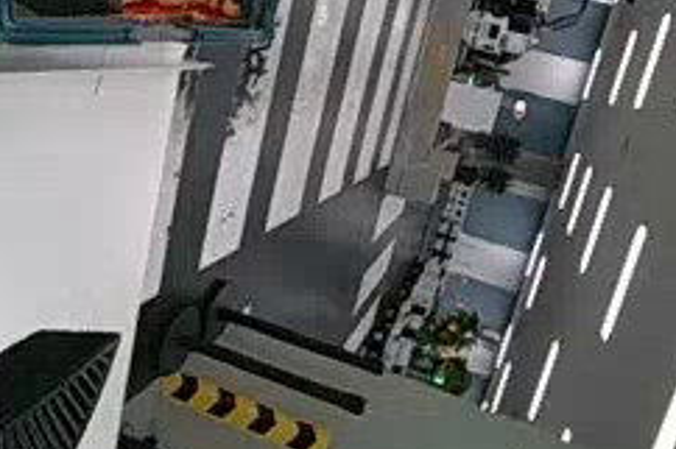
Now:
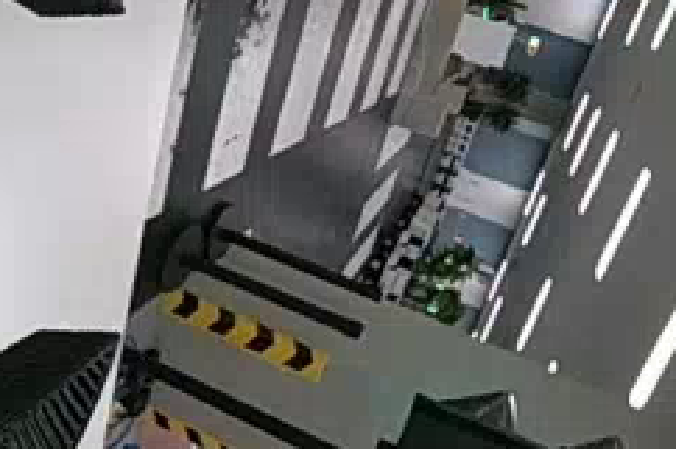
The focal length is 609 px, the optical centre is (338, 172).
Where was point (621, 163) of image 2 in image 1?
[617, 220]
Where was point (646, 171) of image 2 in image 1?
[643, 227]
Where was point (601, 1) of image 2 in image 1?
[583, 63]
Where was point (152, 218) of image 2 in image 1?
[148, 301]
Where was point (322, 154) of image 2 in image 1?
[317, 228]
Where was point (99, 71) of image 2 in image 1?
[93, 165]
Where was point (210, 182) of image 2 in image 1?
[206, 261]
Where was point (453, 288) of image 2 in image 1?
[459, 356]
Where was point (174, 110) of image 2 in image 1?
[168, 191]
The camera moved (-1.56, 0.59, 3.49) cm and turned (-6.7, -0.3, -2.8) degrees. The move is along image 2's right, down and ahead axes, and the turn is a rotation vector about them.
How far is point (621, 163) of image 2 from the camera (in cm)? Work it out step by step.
In image 1: (617, 220)
Lens distortion: small
With the camera's turn undone = (617, 220) rotated by (6.7, 0.3, 2.8) degrees = (619, 162)
Parallax in x = 619 - 621 = -2 px, too small to triangulate
Depth by eye ≈ 732.4 cm
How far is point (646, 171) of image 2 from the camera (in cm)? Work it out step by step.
In image 1: (643, 227)
Lens distortion: small
With the camera's turn undone = (643, 227) rotated by (6.7, 0.3, 2.8) degrees = (644, 171)
Parallax in x = 644 - 646 = -2 px, too small to triangulate
Depth by eye ≈ 607.2 cm
